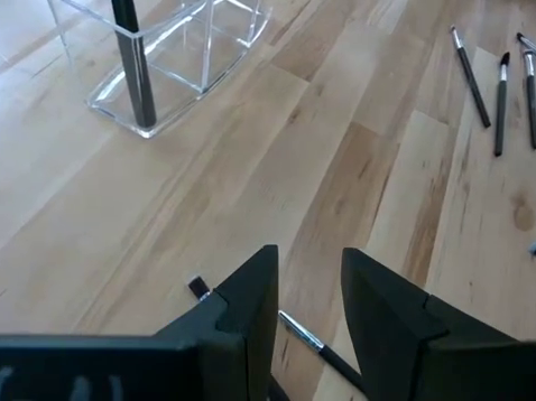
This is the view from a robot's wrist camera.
| the thin dark makeup brush at 529,53 L/R of the gripper | Right |
| fingertip-to-thin black-handled makeup brush at 454,31 lateral offset | Right by 0.174m |
| vertical TCP jog to the thin black-handled makeup brush at 454,31 in wrist frame | Up by 0.097m |
| vertical error from the gripper's centerline to the thin dark makeup brush at 529,53, wrist view | Up by 0.076m |
